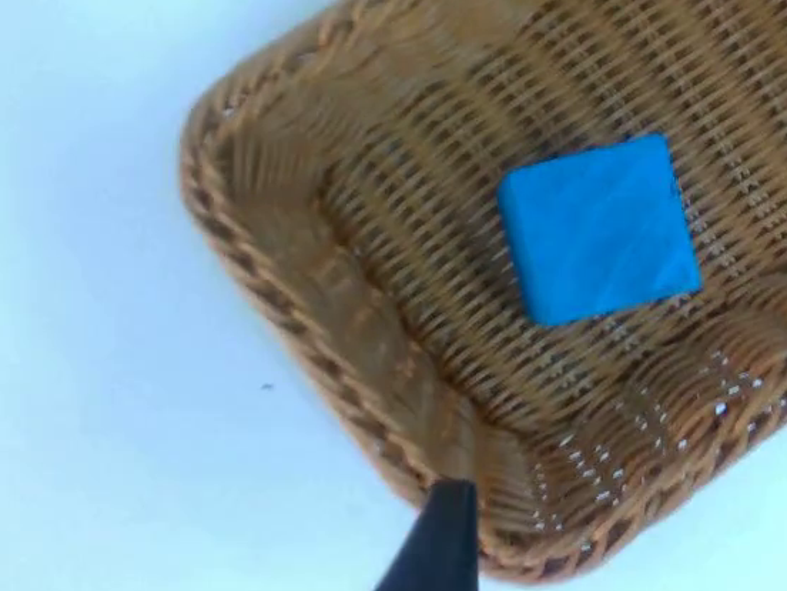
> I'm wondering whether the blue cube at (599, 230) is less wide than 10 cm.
Yes
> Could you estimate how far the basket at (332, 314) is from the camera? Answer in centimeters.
28.9 cm
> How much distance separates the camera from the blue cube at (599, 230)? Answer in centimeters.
27.0 cm
